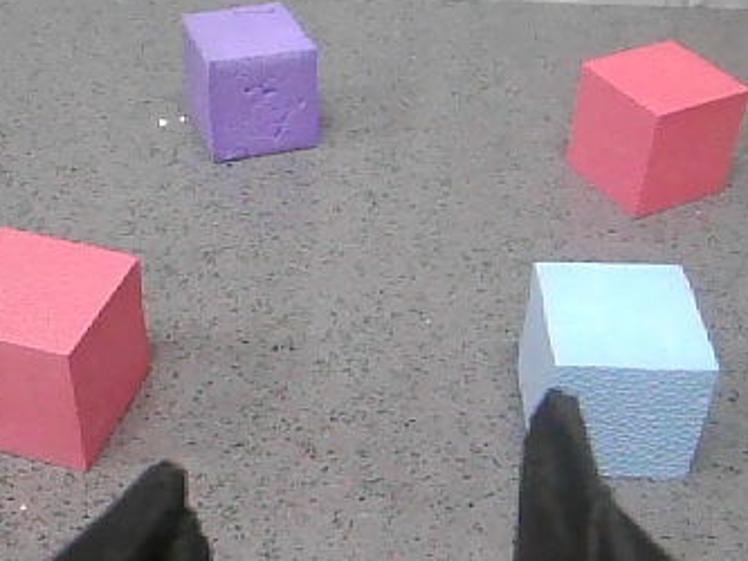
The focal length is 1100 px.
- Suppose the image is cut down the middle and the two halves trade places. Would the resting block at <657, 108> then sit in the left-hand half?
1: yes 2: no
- 1
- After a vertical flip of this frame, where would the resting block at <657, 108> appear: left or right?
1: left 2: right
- 2
